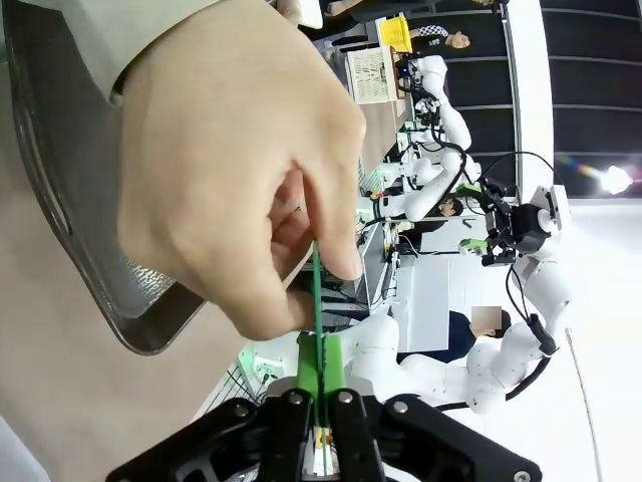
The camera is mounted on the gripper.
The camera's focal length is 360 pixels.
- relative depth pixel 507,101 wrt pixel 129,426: 4.24 m
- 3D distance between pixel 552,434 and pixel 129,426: 3.29 m
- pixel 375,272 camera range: 2.33 m
